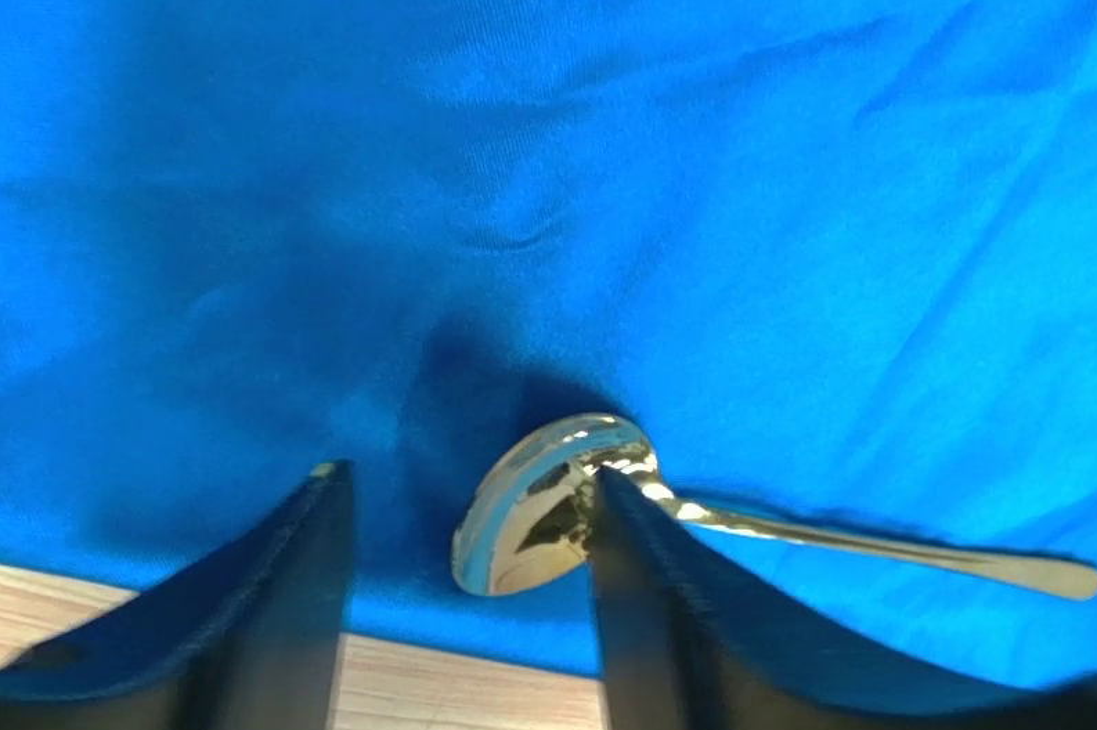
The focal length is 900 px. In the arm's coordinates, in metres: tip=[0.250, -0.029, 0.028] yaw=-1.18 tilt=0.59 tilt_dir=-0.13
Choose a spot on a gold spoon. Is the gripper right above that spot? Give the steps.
Gold spoon: pixel (522, 534)
Where the gripper would land: (435, 431)
Offset right in the picture ≈ 0.013 m
Offset up in the picture ≈ -0.016 m
Picture right, in the arm's axes = (cos(yaw), sin(yaw)) = (cos(-1.18), sin(-1.18)) = (0.381, -0.925)
Picture up, in the arm's axes = (-sin(yaw), cos(yaw)) = (0.925, 0.381)
Move = offset right · picture right + offset up · picture up = 0.013 · (0.381, -0.925) + (-0.016) · (0.925, 0.381) = (-0.010, -0.018) m
Target = tip + move = (0.250, -0.029) + (-0.010, -0.018) = (0.240, -0.047) m
Length of the move = √((-0.010)² + (-0.018)²) = 0.021 m
Lined up (within 0.02 m)? 0.021 ≥ 0.02, so no
